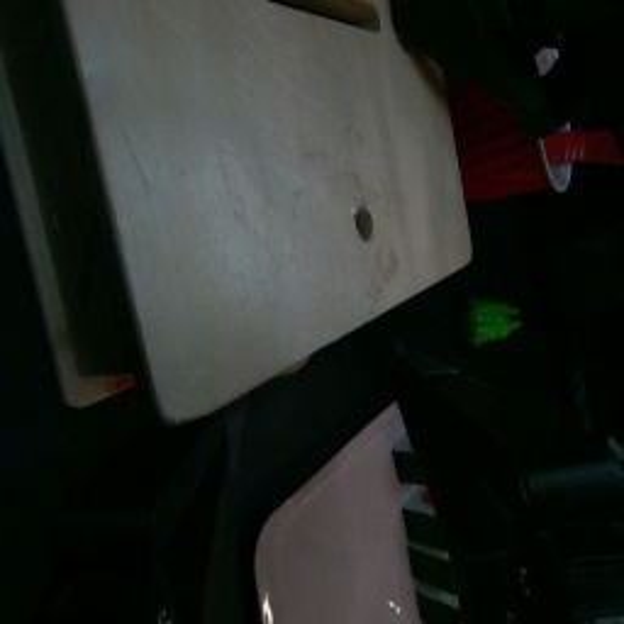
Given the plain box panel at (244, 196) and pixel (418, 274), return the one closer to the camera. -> the plain box panel at (244, 196)
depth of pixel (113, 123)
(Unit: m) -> 0.068 m
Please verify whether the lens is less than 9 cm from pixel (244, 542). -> no
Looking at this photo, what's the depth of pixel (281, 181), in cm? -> 9.3 cm
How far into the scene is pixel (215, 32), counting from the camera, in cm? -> 8.4 cm
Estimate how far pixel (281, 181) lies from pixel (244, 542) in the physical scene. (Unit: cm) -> 15.0 cm
